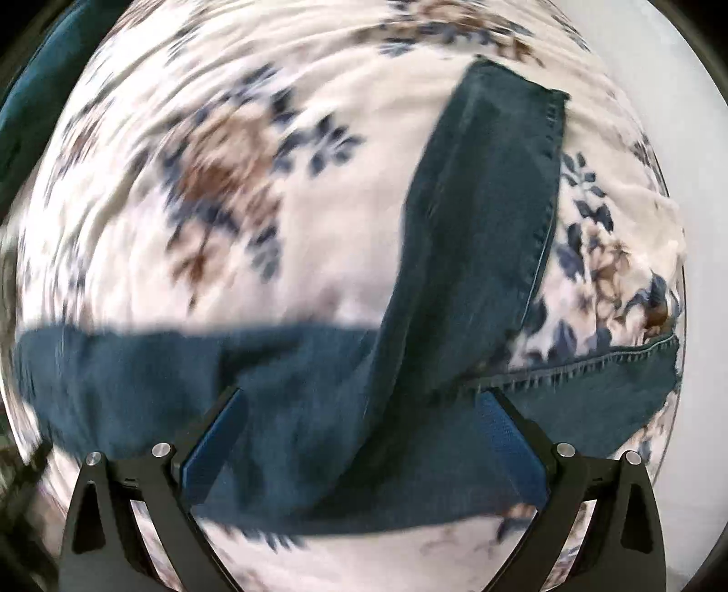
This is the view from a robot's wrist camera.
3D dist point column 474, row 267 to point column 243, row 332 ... 160mm
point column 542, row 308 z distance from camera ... 176mm
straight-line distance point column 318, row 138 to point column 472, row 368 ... 195mm
